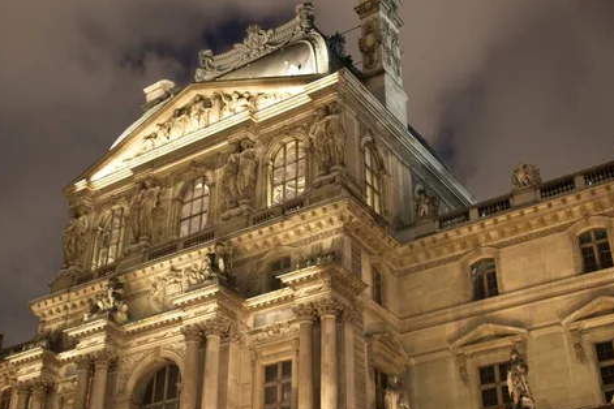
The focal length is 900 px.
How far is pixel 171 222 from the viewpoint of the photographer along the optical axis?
1501 inches

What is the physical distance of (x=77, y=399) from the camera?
1360 inches

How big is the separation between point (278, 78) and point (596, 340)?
650 inches

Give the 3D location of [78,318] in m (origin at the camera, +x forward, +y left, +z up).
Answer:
(38.41, 9.78, -4.89)

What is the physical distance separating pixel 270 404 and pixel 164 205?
11361mm

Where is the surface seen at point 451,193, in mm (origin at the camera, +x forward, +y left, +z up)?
(43503, -6937, 536)

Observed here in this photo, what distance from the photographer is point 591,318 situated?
29778mm

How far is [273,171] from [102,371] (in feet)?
34.0

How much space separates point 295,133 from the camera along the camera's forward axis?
36.5 metres

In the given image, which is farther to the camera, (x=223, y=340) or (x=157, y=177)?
(x=157, y=177)

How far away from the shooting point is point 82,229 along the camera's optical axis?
135 ft

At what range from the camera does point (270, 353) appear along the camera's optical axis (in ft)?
104

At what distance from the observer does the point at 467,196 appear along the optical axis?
45611 mm

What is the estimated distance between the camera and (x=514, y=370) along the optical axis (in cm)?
2738

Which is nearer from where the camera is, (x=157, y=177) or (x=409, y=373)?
(x=409, y=373)

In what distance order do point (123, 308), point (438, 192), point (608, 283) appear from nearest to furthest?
point (608, 283)
point (123, 308)
point (438, 192)

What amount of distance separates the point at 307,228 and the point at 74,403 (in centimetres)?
1133

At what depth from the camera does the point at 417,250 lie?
34695 millimetres

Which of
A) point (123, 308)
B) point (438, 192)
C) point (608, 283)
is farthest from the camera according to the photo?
point (438, 192)

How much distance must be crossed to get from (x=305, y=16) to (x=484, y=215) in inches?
539

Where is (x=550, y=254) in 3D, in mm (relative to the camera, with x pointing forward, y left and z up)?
(31914, -8526, -1752)

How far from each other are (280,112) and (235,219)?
16.4 feet

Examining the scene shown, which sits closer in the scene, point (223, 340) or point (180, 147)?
point (223, 340)
